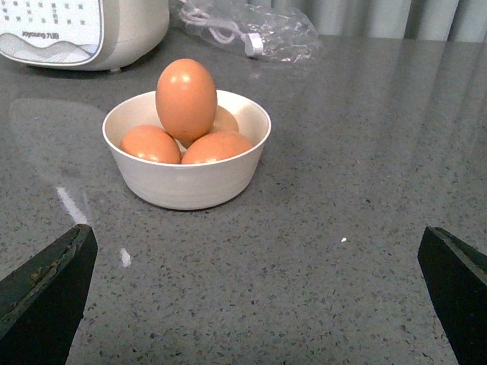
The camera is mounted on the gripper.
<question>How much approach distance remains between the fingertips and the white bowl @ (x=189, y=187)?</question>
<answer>13.1 cm</answer>
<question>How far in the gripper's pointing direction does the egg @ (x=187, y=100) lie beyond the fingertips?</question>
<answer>17.0 cm</answer>
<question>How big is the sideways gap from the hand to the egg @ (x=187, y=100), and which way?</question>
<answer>2.9 cm left</answer>
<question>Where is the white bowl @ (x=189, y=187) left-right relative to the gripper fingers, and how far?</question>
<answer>2.7 cm left</answer>
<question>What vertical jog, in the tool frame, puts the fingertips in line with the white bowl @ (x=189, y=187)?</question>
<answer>7.9 cm down</answer>
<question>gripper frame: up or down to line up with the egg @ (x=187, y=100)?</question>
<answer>down</answer>
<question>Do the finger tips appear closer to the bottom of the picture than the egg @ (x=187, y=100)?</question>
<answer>yes</answer>
